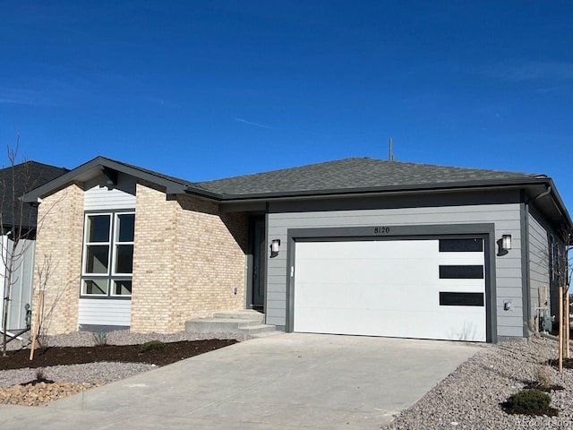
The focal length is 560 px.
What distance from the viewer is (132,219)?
47.4ft

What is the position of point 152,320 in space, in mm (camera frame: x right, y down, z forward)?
(-3164, 2487, 13258)

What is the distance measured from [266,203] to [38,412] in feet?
27.9

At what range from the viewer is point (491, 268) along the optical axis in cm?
1184

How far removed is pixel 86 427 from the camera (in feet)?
19.6

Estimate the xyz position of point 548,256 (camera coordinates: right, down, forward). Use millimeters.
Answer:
(7405, 1177, 15859)

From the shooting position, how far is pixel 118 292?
14.3 metres

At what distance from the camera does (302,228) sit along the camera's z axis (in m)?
13.9

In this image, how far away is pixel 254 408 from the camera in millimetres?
6758

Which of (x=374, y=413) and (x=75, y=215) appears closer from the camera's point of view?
(x=374, y=413)

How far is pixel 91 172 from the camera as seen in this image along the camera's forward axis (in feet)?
47.8

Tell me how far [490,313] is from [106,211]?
9.69 metres

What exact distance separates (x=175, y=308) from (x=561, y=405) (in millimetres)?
8934

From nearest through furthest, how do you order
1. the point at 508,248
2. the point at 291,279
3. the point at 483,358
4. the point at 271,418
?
the point at 271,418 < the point at 483,358 < the point at 508,248 < the point at 291,279

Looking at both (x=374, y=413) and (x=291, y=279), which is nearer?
(x=374, y=413)

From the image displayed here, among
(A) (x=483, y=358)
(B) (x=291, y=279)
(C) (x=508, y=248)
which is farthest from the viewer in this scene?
(B) (x=291, y=279)

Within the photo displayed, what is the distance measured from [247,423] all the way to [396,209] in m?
7.86

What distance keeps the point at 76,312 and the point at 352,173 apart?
810cm

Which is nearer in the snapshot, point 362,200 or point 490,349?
point 490,349

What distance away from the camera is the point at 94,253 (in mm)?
14812

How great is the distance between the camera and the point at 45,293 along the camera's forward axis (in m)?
14.6

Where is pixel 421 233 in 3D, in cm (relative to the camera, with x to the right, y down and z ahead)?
(303, 41, 1260)

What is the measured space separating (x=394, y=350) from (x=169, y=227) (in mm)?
5968
